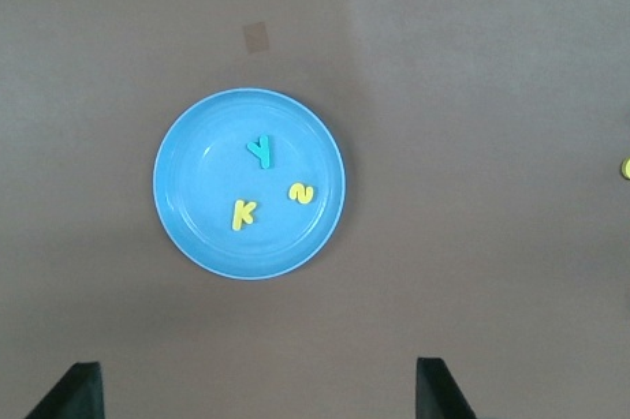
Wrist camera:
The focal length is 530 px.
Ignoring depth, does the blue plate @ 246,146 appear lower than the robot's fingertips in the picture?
no
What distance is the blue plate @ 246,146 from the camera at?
55.8 cm
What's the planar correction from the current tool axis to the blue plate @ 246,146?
left 4.2 cm; up 5.2 cm
